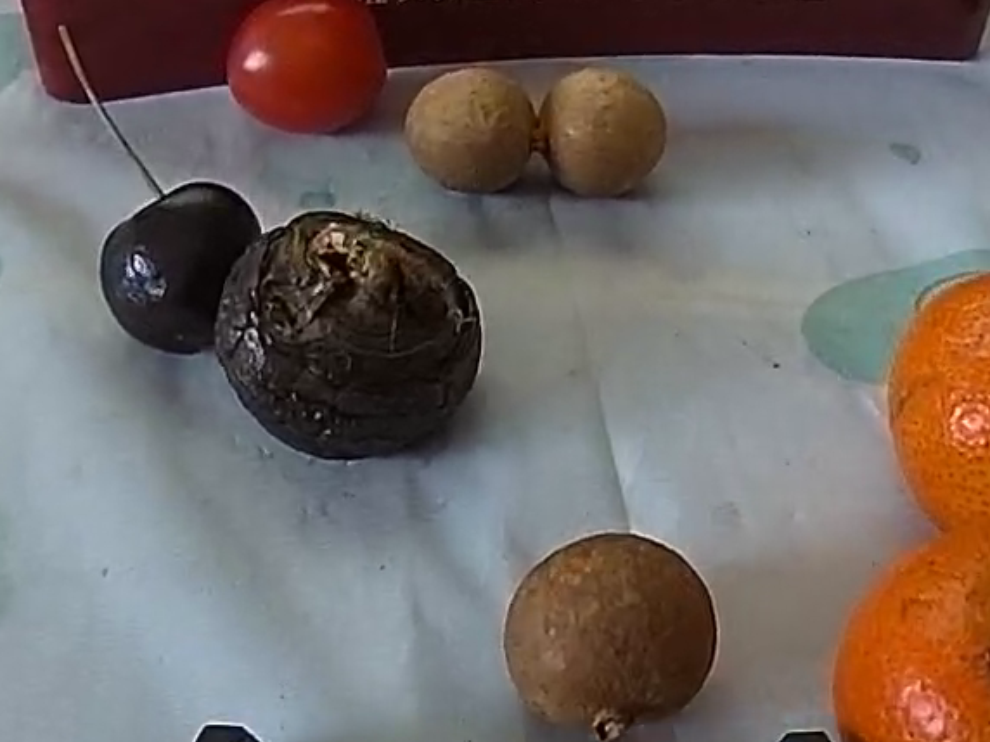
Suppose the dark cherry at <172, 263> stays put and the longan is blown toward it. Would the longan drift to the right in the photo? -> no
Does the left side of the frame lie nearer to the cherry tomato at <303, 63> than the right side does? -> yes
Suppose the longan slid a tiny bit right within the picture. Would its on-screen distance from the dark cherry at <172, 263> grow? -> yes
If the cherry tomato at <303, 63> and the longan were towed in a line straight toward the camera, would the cherry tomato at <303, 63> be in front? -> no
